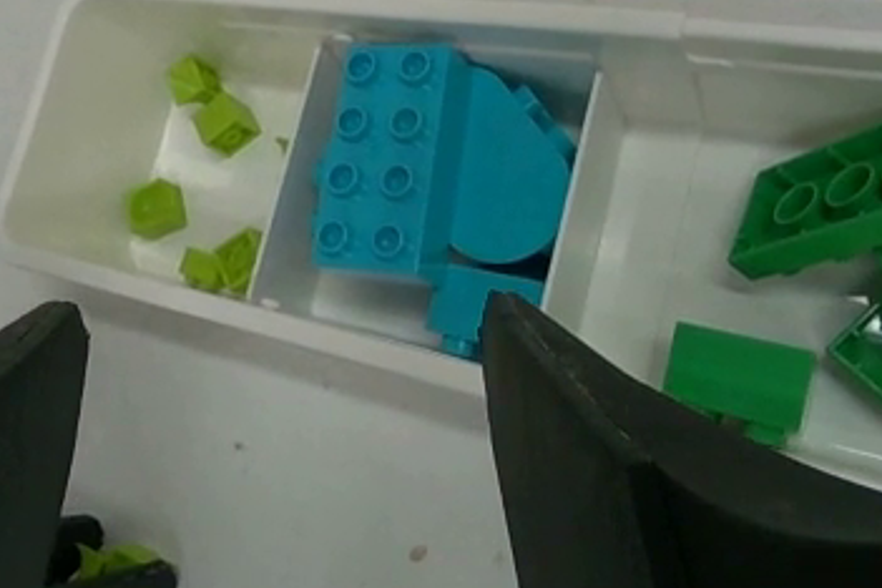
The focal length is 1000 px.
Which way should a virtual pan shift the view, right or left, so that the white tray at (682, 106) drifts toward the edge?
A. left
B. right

A.

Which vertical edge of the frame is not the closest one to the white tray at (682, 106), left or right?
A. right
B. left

B.

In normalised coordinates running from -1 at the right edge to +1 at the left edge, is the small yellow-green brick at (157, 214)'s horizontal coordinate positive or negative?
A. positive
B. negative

A.

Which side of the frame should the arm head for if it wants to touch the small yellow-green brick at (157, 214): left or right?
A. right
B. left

B.

